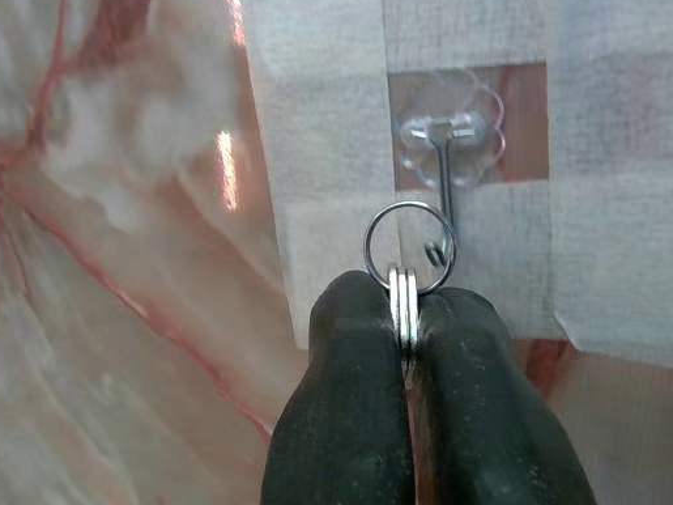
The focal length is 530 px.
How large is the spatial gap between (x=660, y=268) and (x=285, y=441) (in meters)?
0.07

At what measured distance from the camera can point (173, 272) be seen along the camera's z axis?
0.16 meters

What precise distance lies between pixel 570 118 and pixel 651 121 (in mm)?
13

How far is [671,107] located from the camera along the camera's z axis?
0.09m

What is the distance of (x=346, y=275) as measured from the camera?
11.9 cm

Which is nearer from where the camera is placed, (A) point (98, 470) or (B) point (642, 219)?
(B) point (642, 219)

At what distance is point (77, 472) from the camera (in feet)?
0.80

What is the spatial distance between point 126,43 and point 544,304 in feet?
0.38

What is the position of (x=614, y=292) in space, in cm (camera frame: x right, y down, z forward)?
(5.3, 0.8, 9.9)

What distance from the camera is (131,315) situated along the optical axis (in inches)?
7.00

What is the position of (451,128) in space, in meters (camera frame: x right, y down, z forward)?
(0.022, -0.024, 0.104)

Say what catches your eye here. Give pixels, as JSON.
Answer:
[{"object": "key ring", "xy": [410, 243]}, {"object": "wire hook", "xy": [442, 179]}]

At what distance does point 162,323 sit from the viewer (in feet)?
0.56

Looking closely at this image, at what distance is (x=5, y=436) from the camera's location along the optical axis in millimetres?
268

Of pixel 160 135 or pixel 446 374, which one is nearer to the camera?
pixel 446 374

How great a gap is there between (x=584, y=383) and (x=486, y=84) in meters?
0.06

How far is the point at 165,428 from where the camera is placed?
19.3 centimetres

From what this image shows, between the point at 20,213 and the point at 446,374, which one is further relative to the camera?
the point at 20,213
